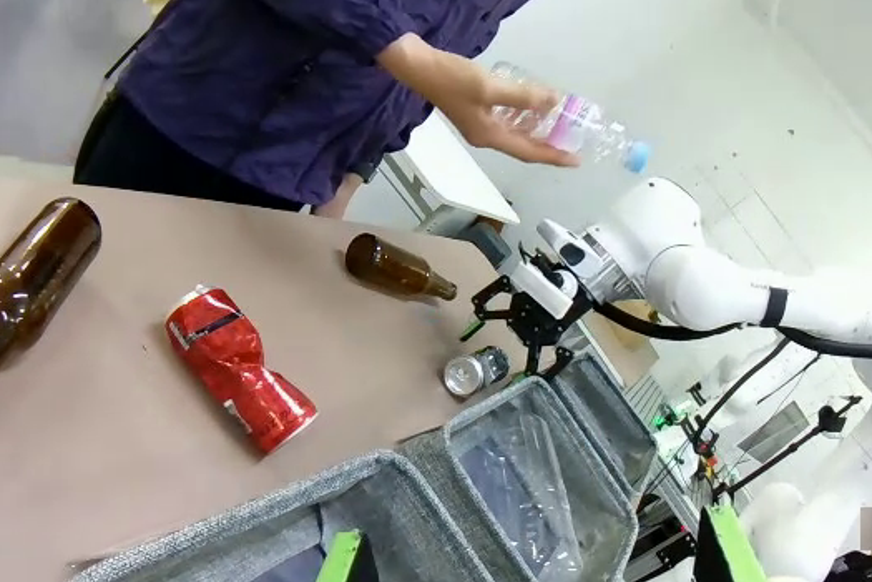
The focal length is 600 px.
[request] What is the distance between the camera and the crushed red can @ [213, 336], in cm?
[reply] 40.1 cm
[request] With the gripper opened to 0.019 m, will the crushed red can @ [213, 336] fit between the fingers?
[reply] nope
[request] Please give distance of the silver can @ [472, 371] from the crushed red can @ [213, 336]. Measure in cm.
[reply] 37.3 cm
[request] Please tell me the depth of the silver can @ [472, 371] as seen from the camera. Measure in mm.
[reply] 721 mm
